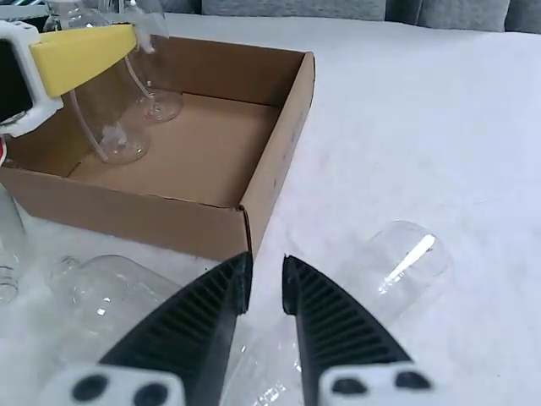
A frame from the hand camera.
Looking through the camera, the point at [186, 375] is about 0.078 meters away.
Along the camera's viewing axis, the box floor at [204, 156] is 0.287 meters out.
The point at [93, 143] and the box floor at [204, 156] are 0.083 meters apart.
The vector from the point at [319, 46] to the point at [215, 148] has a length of 0.175 meters.
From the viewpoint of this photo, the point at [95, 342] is 0.197 meters away.
